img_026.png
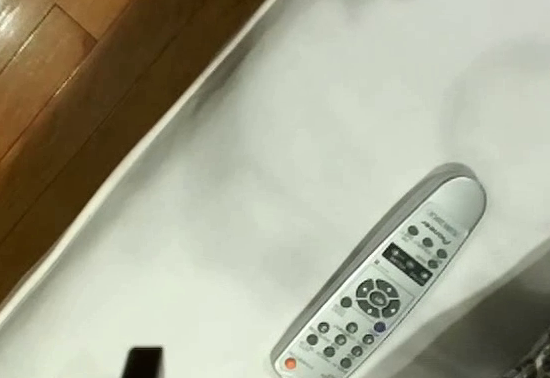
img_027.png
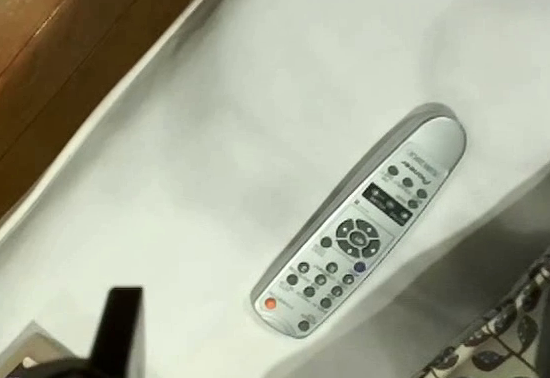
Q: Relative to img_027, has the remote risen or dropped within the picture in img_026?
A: dropped
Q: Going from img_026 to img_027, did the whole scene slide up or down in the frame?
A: up
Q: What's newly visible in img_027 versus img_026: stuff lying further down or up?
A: down
